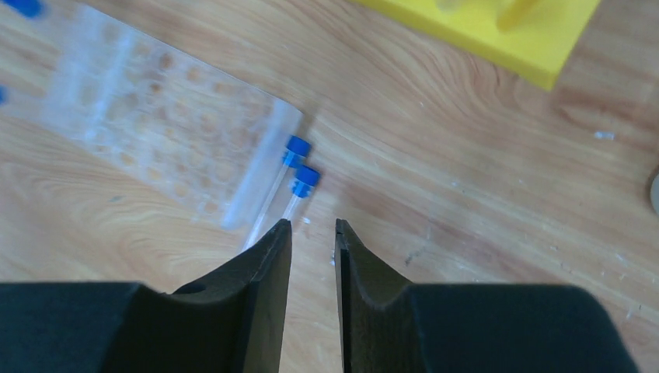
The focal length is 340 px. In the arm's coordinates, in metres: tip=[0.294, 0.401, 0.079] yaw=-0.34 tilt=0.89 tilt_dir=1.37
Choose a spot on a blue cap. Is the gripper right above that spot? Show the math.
Blue cap: pixel (308, 176)
Going straight down, the gripper lands at: (332, 217)
Error right in the image ≈ -0.013 m
Error up in the image ≈ 0.024 m
Image right, in the arm's axes = (cos(yaw), sin(yaw)) = (cos(-0.34), sin(-0.34)) = (0.943, -0.333)
Image up, in the arm's axes = (-sin(yaw), cos(yaw)) = (0.333, 0.943)
Move = error right · image right + error up · image up = -0.013 · (0.943, -0.333) + 0.024 · (0.333, 0.943) = (-0.004, 0.027) m
Goal = tip + move = (0.294, 0.401) + (-0.004, 0.027) = (0.290, 0.428) m
Length of the move = √((-0.004)² + 0.027²) = 0.027 m
Lined up (within 0.02 m)? 0.027 ≥ 0.02, so no
